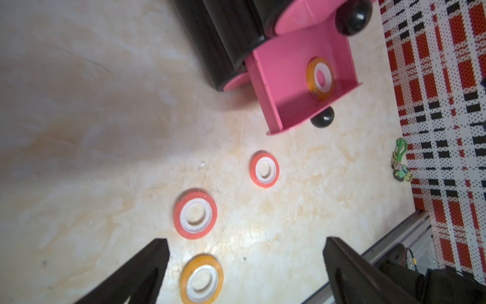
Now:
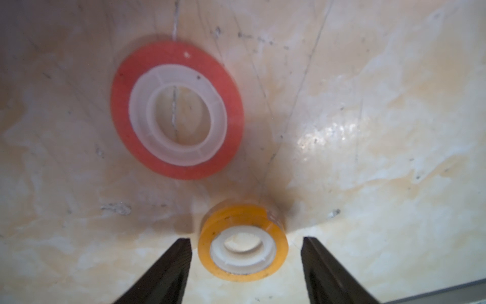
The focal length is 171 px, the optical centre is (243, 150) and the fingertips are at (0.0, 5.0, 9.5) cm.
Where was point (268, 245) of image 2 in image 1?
[214, 279]
